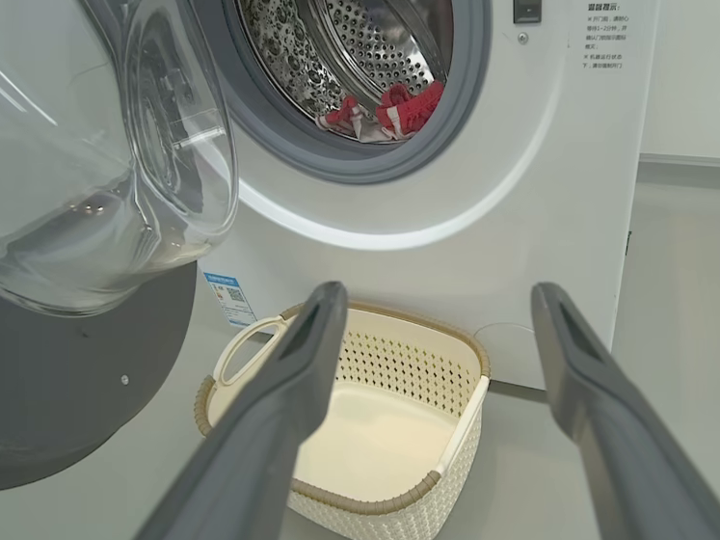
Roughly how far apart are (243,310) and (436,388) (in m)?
0.320

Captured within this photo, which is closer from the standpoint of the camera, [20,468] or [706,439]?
[20,468]

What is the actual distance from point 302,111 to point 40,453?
0.433 metres

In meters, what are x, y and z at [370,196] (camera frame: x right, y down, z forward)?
(0.012, -0.080, 0.517)

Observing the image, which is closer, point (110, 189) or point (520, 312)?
point (110, 189)

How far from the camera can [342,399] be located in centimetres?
64.8

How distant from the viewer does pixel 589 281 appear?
0.438m

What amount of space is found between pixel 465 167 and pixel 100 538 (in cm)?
56.6

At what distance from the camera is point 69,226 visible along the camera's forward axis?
269 millimetres

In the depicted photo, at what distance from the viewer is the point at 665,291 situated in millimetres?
690

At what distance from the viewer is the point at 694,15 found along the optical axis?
707 mm

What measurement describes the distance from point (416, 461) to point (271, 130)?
0.405 metres

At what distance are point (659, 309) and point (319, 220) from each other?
1.695 feet

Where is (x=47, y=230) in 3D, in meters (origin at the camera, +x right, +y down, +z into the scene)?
(-0.161, -0.020, 0.263)

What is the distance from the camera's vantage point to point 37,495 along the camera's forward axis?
2.060ft

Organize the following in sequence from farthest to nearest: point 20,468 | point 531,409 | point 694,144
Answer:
point 694,144
point 531,409
point 20,468

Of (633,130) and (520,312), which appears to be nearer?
(633,130)

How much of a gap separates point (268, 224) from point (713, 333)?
619mm

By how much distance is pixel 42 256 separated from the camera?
0.875ft

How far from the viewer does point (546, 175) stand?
0.390 m

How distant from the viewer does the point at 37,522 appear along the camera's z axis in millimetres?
599

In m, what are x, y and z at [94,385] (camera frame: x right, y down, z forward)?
(-0.161, 0.070, 0.311)

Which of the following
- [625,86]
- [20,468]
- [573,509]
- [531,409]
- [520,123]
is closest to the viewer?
[20,468]
